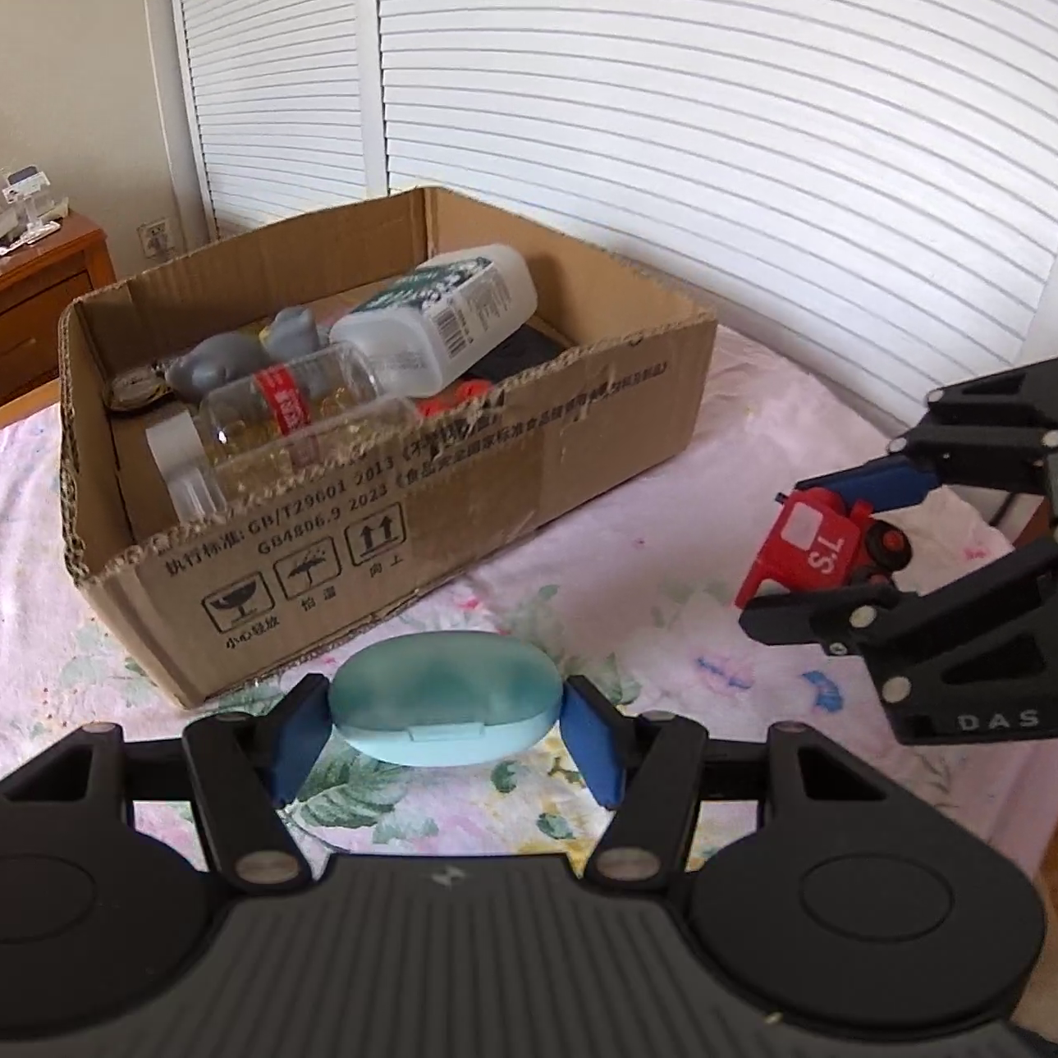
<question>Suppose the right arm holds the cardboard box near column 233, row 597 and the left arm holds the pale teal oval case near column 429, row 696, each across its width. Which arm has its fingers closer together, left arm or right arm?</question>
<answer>left arm</answer>
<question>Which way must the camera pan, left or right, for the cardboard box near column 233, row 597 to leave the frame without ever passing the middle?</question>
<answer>right</answer>
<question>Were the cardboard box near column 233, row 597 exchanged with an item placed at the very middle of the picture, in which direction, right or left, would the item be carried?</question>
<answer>left</answer>
